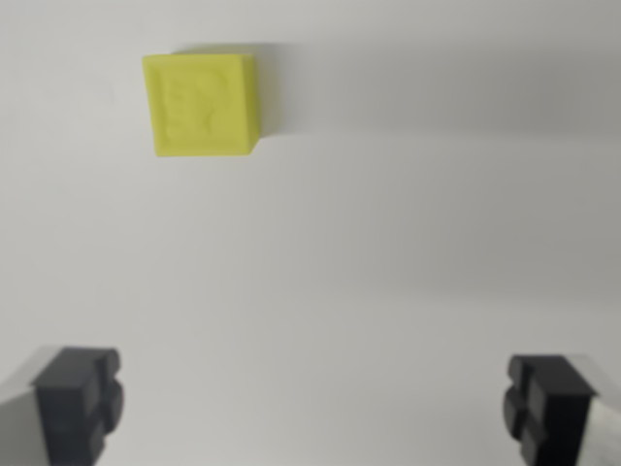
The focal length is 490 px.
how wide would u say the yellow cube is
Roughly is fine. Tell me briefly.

The real width of the yellow cube is roughly 6 centimeters.

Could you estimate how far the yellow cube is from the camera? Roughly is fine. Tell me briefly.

The z-distance from the camera to the yellow cube is 27 centimeters.

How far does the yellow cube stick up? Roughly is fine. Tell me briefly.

The yellow cube rises 5 centimeters from the table.

